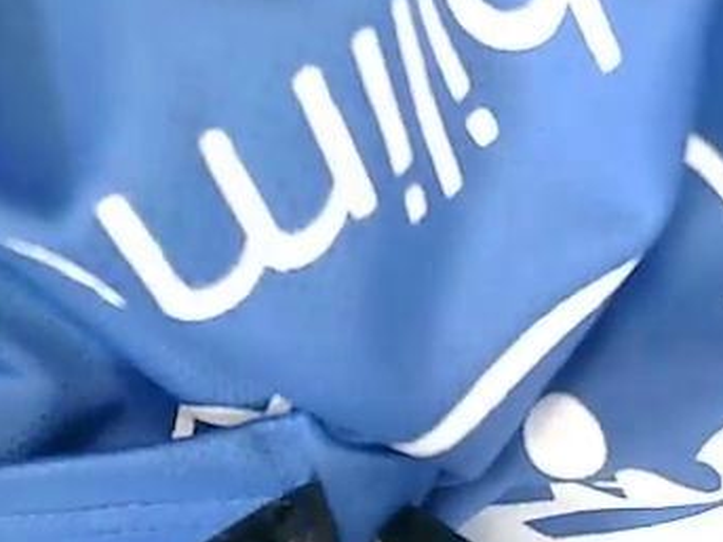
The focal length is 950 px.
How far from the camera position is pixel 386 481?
0.125m

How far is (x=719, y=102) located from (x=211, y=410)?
0.075 metres

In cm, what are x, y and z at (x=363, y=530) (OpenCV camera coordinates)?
(0.0, 3.5, 12.7)

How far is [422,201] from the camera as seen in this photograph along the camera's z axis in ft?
0.352

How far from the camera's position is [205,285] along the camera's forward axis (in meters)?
0.118

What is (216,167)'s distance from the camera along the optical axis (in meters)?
0.111

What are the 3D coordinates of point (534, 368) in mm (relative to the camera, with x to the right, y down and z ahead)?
(21, 12, 114)

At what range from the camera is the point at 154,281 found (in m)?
0.120

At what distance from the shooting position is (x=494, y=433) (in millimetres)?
120

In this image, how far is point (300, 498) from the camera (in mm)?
126

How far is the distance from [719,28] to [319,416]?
0.218 ft

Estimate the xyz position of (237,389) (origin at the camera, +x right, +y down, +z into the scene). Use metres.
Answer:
(-0.017, 0.016, 0.127)

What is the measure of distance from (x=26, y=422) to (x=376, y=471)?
2.01 inches

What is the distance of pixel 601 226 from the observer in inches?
4.07

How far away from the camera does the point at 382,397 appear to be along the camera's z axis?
11.9cm

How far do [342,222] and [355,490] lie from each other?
3.8 centimetres
